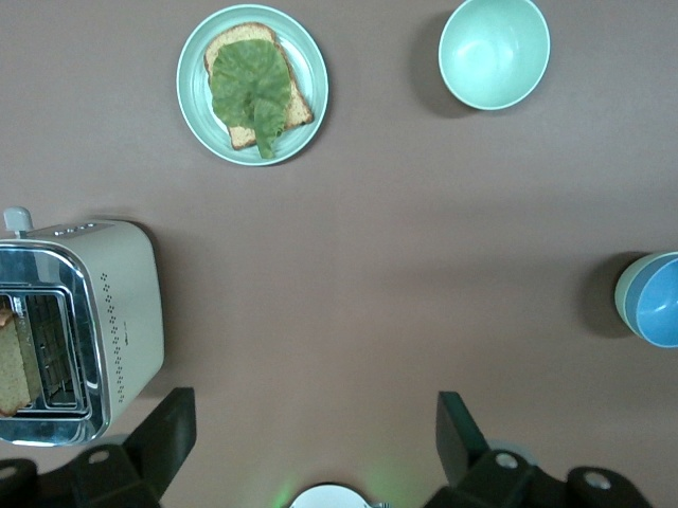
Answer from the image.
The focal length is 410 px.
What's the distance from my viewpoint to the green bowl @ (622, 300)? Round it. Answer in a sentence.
It's about 58 centimetres away.

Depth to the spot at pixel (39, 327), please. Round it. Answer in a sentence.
I'd estimate 46 centimetres.

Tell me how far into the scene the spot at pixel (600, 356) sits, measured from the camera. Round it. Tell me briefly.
About 64 centimetres.

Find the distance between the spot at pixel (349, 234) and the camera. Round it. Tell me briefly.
Somewhere near 60 centimetres.

